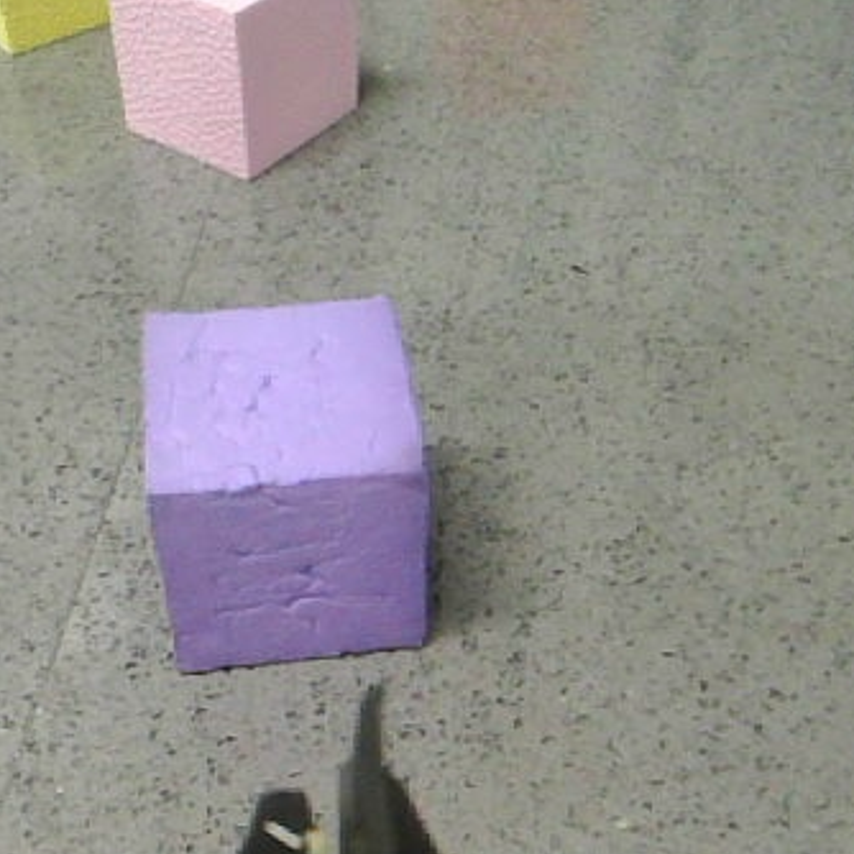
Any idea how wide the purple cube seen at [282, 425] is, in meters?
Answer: Close to 0.056m.
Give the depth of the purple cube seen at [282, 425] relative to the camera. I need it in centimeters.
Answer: Roughly 26.4cm from the viewpoint.
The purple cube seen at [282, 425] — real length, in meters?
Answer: Around 0.081m, longest side.
